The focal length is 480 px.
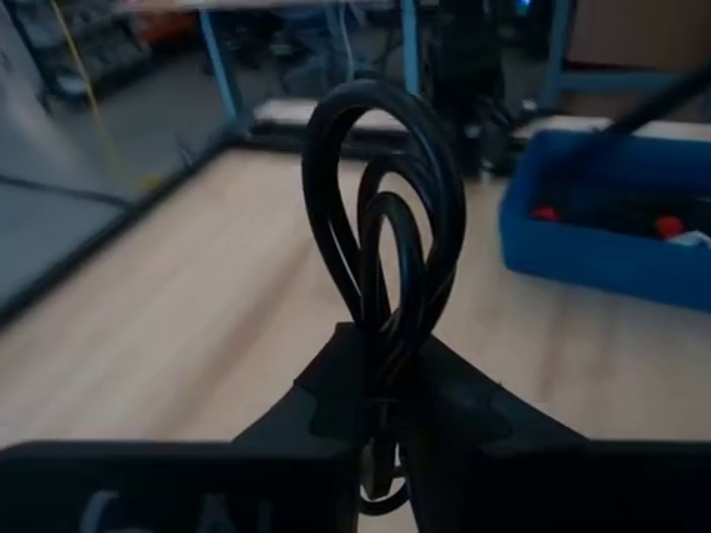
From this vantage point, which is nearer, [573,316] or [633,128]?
[573,316]

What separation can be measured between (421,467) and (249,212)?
574 millimetres

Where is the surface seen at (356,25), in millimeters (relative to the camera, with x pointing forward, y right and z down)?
(3251, 3, -1631)

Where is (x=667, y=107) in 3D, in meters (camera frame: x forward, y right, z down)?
(0.483, 0.311, -0.159)

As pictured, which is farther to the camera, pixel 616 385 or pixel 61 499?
pixel 616 385

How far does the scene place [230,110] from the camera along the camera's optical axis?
10.159 ft

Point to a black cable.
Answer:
(384, 222)

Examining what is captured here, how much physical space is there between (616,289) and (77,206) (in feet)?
8.832

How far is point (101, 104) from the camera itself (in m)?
3.727

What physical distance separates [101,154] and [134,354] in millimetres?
2979

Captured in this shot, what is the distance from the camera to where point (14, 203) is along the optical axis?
8.524 feet

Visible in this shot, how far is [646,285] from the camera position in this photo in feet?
1.342

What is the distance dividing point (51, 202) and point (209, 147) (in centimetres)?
231.8

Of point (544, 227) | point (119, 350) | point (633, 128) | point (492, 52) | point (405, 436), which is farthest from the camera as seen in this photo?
point (492, 52)

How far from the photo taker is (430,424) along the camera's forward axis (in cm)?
7.8

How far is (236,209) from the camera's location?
637mm

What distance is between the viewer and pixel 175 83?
12.799 ft

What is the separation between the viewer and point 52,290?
1.778 feet
